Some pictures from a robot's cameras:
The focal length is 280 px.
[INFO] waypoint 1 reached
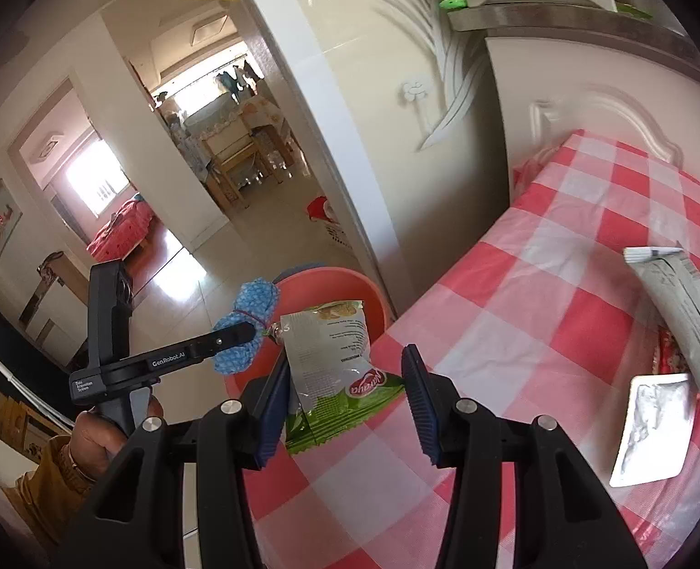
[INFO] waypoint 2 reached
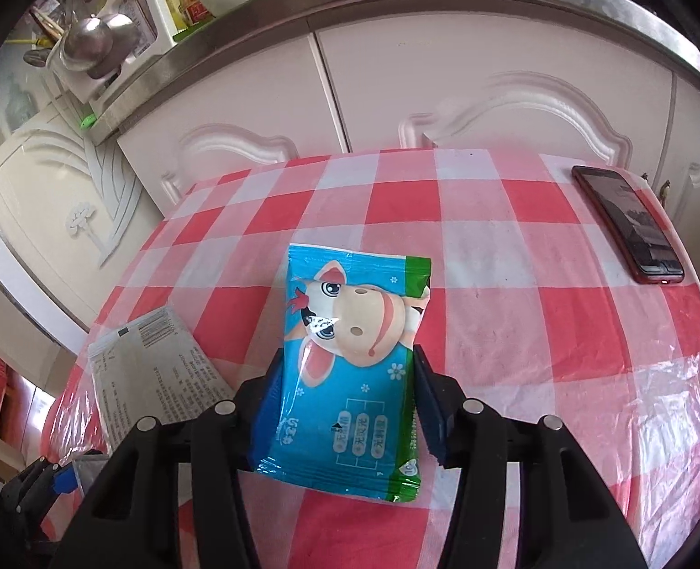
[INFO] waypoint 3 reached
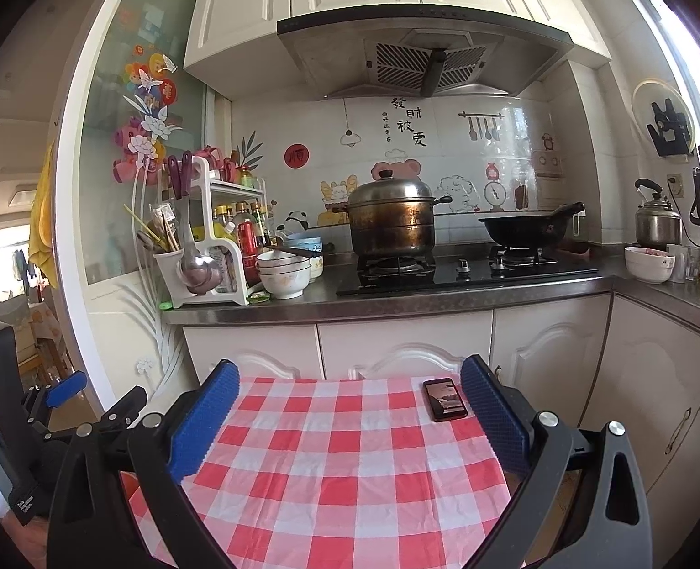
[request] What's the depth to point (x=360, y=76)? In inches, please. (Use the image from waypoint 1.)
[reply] 12.5 inches
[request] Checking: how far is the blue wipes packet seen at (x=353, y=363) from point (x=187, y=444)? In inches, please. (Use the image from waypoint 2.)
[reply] 2.7 inches
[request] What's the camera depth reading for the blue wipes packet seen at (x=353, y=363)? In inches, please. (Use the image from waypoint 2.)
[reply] 4.2 inches
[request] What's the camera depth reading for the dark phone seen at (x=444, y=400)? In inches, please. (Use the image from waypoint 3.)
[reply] 20.0 inches
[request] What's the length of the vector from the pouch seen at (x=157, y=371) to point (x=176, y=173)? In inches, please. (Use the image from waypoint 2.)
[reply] 14.5 inches
